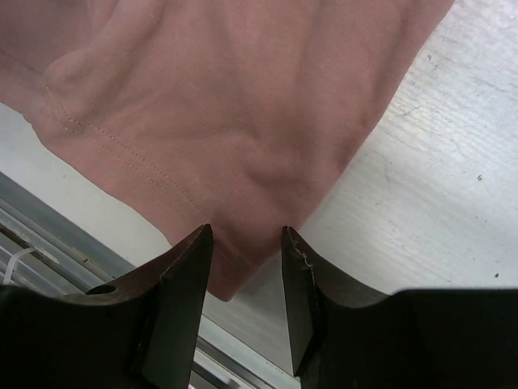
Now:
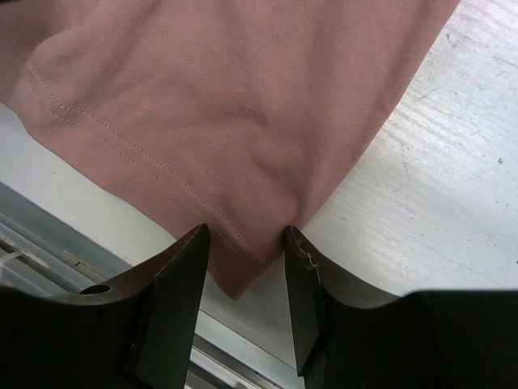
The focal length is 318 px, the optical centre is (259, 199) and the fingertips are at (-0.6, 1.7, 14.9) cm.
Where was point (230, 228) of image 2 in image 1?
[221, 233]
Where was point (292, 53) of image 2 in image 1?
[281, 71]
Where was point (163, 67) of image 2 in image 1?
[162, 85]
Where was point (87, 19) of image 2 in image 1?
[93, 41]
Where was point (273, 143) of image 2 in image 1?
[264, 154]
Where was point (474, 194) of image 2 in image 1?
[454, 209]
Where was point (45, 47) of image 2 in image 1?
[56, 66]
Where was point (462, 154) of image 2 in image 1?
[442, 170]
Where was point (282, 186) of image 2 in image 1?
[272, 194]
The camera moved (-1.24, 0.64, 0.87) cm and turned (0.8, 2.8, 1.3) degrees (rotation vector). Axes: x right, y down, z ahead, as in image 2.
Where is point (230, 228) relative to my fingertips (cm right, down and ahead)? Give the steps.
In image 1: (221, 233)
Lens distortion: small
With the camera's turn undone = (221, 233) rotated by (-0.8, -2.8, -1.3) degrees = (206, 239)
Parallax in x = 206 − 230 = -24 px
Pixels from centre = 206 − 259 = -53 px
Depth = (focal length × move right − pixels from centre × move ahead) / parallax = (318 × (-1.24) − (-53) × 0.87) / (-24) = (-394.32 − (-46.11)) / (-24) = -348.21 / (-24) = 14.5 cm
Right of the camera = (x − centre x) × depth / focal length = (230 − 259) × 14.5 / 318 = -1.3 cm
Down from the camera = (y − centre y) × depth / focal length = (228 − 199) × 14.5 / 318 = 1.3 cm
Offset = (right, down, depth) − fingertips = (-1.3, 1.3, 14.5) − (-0.6, 1.7, 14.9) = (-0.7, -0.4, -0.4) cm
Would closing now pinch that exact spot? yes
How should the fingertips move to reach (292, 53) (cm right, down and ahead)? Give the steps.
In image 1: (281, 71)
Lens distortion: small
With the camera's turn undone = (281, 71) rotated by (-0.8, -2.8, -1.3) degrees = (263, 76)
Parallax in x = 263 − 292 = -29 px
Pixels from centre = 263 − 259 = 4 px
Depth = (focal length × move right − pixels from centre × move ahead) / parallax = (318 × (-1.24) − 4 × 0.87) / (-29) = (-394.32 − 3.48) / (-29) = -397.8 / (-29) = 13.7 cm
Right of the camera = (x − centre x) × depth / focal length = (292 − 259) × 13.7 / 318 = 1.4 cm
Down from the camera = (y − centre y) × depth / focal length = (53 − 199) × 13.7 / 318 = -6.3 cm
Offset = (right, down, depth) − fingertips = (1.4, -6.3, 13.7) − (-0.6, 1.7, 14.9) = (2.0, -8.0, -1.2) cm
Would closing now pinch that exact spot? no
